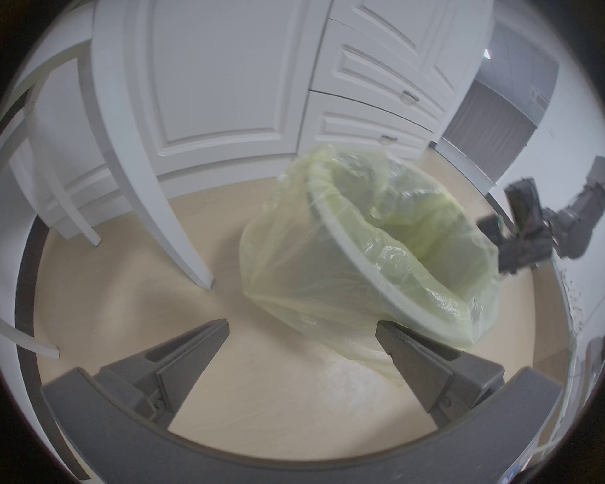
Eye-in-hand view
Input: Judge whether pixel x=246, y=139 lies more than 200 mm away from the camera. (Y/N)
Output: Y
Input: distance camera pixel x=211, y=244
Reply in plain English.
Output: I'd estimate 328 mm.
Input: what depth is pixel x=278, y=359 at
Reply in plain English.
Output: Maybe 235 mm.
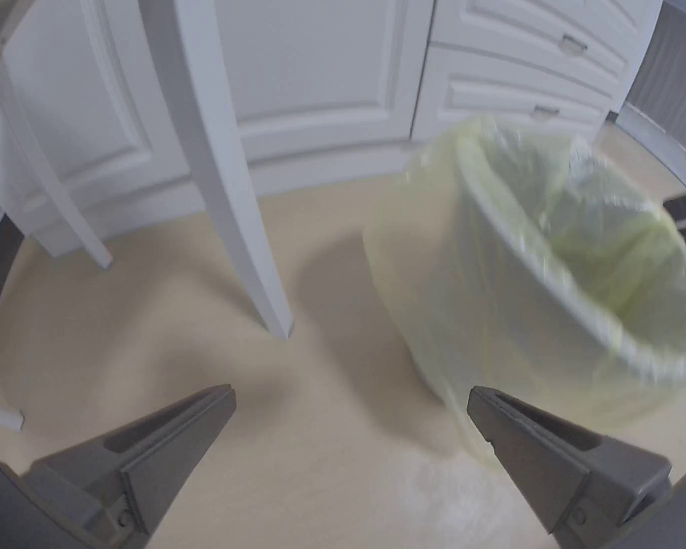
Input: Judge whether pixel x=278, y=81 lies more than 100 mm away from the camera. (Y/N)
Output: Y
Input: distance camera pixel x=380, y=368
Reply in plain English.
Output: I'd estimate 302 mm.
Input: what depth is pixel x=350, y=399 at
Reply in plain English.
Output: Maybe 280 mm.
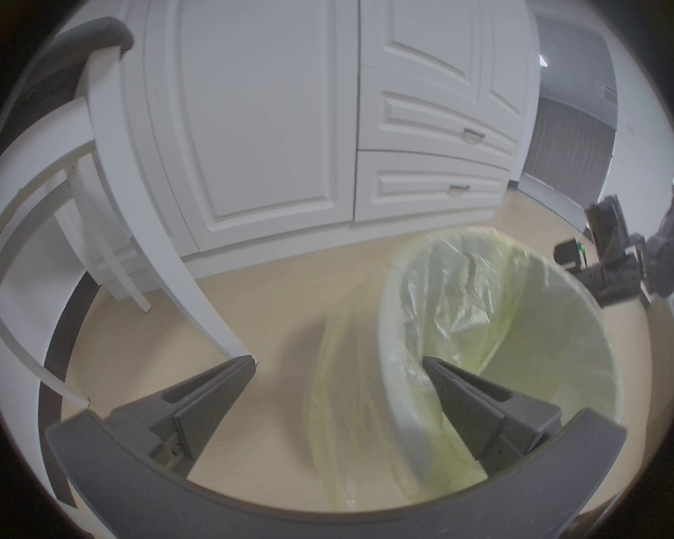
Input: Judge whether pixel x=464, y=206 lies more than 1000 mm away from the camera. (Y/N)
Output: N
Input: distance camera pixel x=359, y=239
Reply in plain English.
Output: I'd estimate 544 mm.
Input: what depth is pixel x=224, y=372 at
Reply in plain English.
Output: Maybe 67 mm.
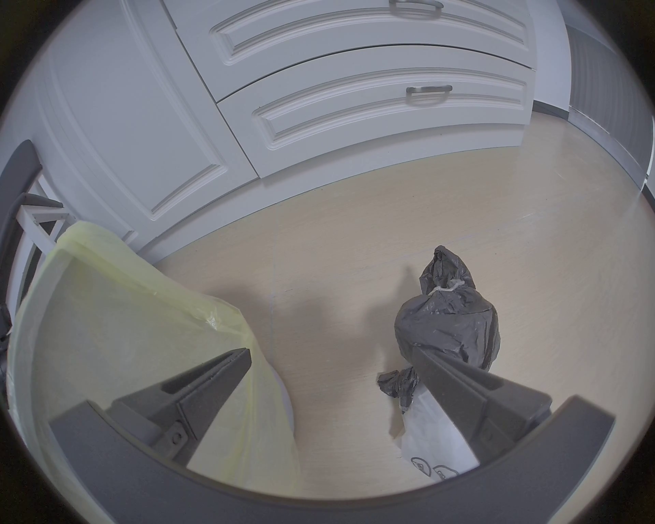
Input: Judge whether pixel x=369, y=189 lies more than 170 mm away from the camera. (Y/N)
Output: Y
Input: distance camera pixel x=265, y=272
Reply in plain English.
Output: I'd estimate 313 mm.
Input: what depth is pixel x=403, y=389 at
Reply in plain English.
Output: Maybe 134 mm.
